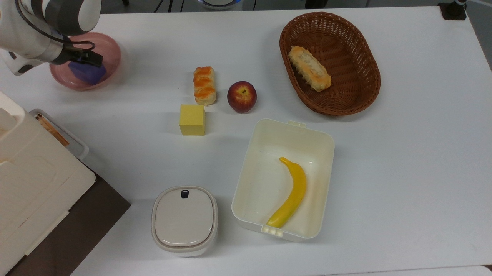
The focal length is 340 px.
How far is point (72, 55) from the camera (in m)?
0.798
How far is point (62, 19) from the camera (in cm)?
60.1
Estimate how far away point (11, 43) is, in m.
0.613
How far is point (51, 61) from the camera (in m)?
0.763
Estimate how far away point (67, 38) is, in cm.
77.7
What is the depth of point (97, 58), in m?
0.857
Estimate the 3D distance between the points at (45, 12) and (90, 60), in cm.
21.7
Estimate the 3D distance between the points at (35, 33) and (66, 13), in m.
0.099
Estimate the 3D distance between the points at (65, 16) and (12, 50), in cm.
13.0
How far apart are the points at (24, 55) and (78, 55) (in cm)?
14.7
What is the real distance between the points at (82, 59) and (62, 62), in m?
0.069
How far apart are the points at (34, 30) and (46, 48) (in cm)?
5.6
